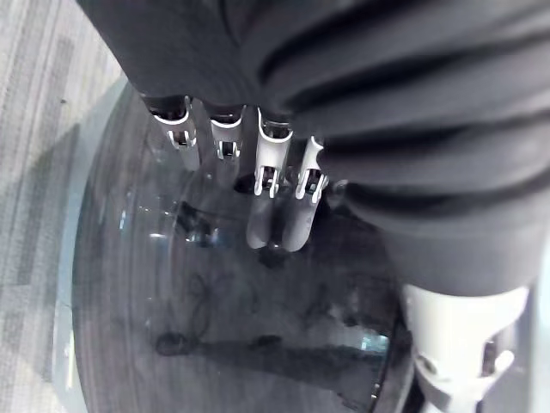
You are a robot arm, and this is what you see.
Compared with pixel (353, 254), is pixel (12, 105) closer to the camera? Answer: no
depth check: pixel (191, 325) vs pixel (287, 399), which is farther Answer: pixel (191, 325)
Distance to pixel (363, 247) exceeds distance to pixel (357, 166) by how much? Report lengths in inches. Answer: 4.1in
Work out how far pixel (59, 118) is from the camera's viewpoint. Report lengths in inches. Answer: 20.7in
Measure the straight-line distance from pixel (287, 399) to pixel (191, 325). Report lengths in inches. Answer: 4.0in
